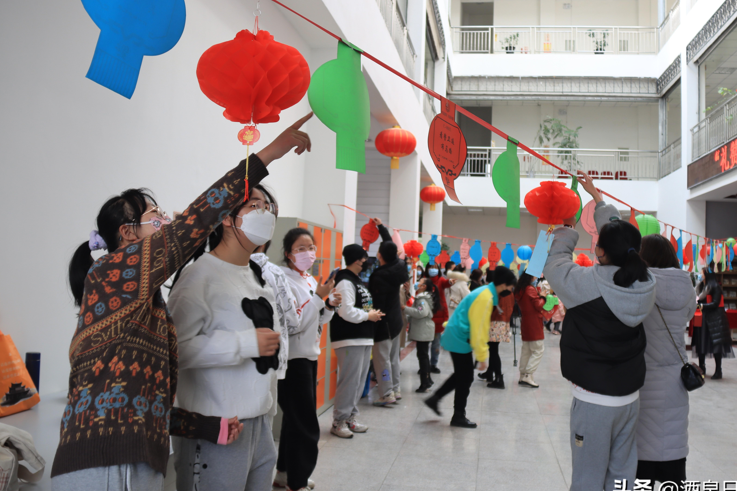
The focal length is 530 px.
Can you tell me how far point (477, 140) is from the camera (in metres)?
18.1

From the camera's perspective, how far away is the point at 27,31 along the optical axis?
7.18 feet

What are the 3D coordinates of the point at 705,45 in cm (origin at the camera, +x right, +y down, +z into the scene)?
(717, -425, 1115)

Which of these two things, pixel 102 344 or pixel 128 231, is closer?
pixel 102 344

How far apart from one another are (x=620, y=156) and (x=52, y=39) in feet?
55.4

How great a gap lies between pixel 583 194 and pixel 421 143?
6.59 metres

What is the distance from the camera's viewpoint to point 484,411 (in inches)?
194

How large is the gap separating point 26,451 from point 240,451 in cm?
79

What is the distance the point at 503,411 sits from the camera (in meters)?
4.91

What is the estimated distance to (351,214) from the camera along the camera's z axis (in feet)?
17.8

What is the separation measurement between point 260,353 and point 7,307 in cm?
138

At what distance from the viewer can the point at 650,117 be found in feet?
55.6

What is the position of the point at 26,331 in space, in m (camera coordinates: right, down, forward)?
(-1.47, 0.37, 2.29)

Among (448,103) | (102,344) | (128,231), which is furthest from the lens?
(448,103)

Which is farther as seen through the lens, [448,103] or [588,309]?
[448,103]

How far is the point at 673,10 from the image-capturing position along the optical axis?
13.8 m

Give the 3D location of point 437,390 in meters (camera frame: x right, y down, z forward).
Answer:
(0.56, 1.19, 4.30)

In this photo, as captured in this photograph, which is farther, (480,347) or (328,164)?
(328,164)

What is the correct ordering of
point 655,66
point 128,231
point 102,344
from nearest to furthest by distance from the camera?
point 102,344, point 128,231, point 655,66

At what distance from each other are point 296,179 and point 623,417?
3.51 m

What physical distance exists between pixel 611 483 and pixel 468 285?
17.7 feet

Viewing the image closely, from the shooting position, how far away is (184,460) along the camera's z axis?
1.56m

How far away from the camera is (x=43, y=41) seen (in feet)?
7.39
